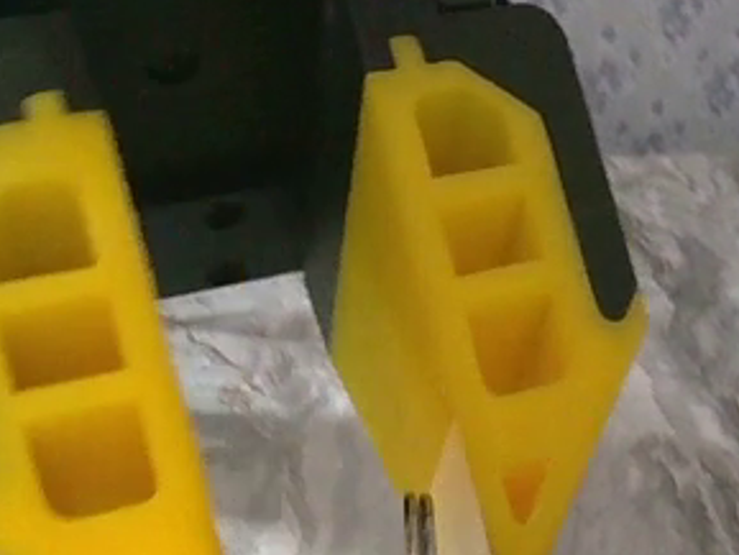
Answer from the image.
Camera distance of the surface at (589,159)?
4.6in
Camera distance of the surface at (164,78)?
5.3in
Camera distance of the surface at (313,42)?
5.4in
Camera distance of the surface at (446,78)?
4.6in
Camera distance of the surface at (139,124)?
5.4in
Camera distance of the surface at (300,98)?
5.7in
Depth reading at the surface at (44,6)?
4.7in
